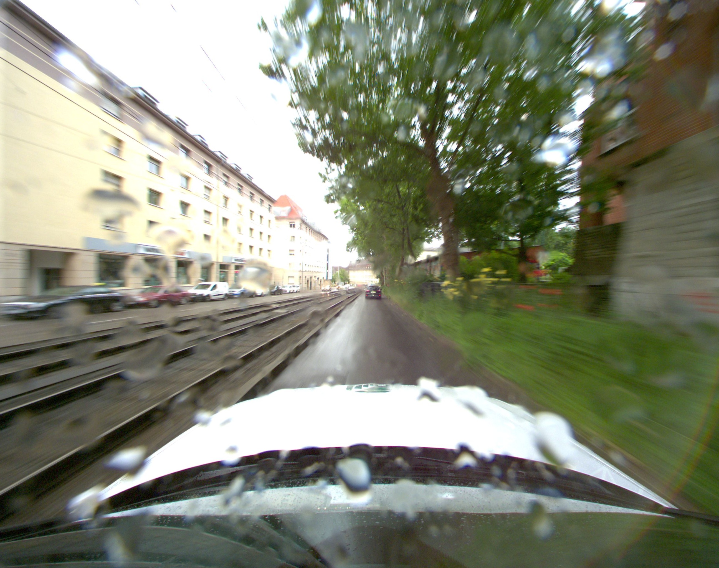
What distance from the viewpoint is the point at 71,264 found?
1770 centimetres

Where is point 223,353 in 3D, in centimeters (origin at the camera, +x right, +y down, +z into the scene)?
(-367, 183, 701)

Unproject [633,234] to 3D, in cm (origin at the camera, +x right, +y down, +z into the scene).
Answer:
(771, -135, 772)

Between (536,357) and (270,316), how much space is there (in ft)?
41.9

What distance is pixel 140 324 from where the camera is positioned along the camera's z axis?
11317 millimetres

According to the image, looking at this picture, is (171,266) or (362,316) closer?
(362,316)

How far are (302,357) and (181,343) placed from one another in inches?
174

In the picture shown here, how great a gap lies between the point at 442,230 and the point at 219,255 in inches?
1236

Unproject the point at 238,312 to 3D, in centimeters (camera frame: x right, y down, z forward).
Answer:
(-698, 163, 1484)

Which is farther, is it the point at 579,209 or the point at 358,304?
the point at 358,304

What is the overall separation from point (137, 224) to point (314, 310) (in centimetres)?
1728

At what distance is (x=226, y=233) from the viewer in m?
35.3

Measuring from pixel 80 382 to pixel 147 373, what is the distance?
3.06ft

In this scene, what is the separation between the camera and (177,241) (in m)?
26.6

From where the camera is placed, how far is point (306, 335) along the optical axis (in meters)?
9.22

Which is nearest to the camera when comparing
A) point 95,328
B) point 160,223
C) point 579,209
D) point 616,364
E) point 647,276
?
point 616,364

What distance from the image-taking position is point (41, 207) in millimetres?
15714

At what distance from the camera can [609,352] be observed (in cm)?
352

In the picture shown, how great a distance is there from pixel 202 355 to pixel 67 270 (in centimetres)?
2544

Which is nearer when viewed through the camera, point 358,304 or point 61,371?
point 61,371

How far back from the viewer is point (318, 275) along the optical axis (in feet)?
259

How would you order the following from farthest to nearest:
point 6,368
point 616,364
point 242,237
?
point 242,237
point 6,368
point 616,364

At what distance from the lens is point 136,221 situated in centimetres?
2199
